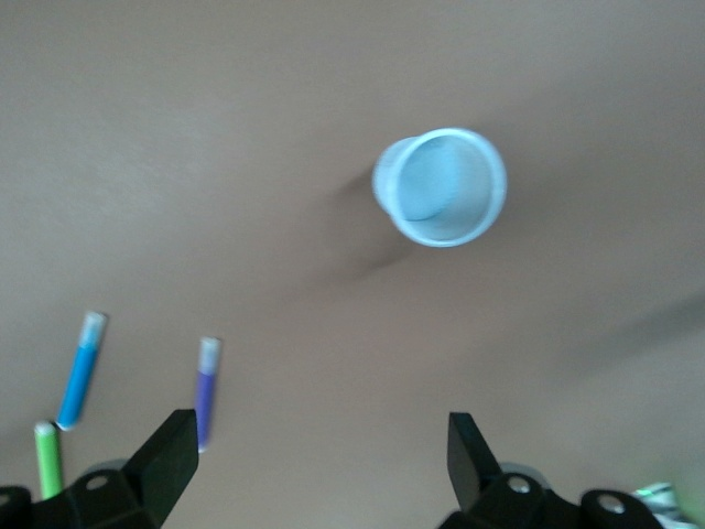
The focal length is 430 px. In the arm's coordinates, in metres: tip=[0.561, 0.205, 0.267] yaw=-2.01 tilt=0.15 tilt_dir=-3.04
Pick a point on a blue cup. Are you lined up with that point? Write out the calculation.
Blue cup: pixel (438, 181)
Where the gripper would land: (320, 260)
Offset right in the picture ≈ 0.118 m
Offset up in the picture ≈ 0.076 m
Picture right, in the arm's axes = (cos(yaw), sin(yaw)) = (cos(-2.01), sin(-2.01)) = (-0.425, -0.905)
Picture up, in the arm's axes = (-sin(yaw), cos(yaw)) = (0.905, -0.425)
Move = offset right · picture right + offset up · picture up = 0.118 · (-0.425, -0.905) + 0.076 · (0.905, -0.425) = (0.019, -0.139) m
New position = tip + move = (0.561, 0.205) + (0.019, -0.139) = (0.580, 0.066) m
Length of the move = √(0.019² + (-0.139)²) = 0.140 m
Lined up (within 0.02 m)? 0.140 ≥ 0.02, so no
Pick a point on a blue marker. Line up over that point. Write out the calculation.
Blue marker: pixel (94, 324)
Where the gripper would land: (320, 260)
Offset right in the picture ≈ -0.226 m
Offset up in the picture ≈ -0.055 m
Picture right, in the arm's axes = (cos(yaw), sin(yaw)) = (cos(-2.01), sin(-2.01)) = (-0.425, -0.905)
Picture up, in the arm's axes = (-sin(yaw), cos(yaw)) = (0.905, -0.425)
Move = offset right · picture right + offset up · picture up = -0.226 · (-0.425, -0.905) + (-0.055) · (0.905, -0.425) = (0.046, 0.228) m
New position = tip + move = (0.561, 0.205) + (0.046, 0.228) = (0.607, 0.433) m
Length of the move = √(0.046² + 0.228²) = 0.233 m
Lined up before the move (within 0.02 m)? 0.233 ≥ 0.02, so no
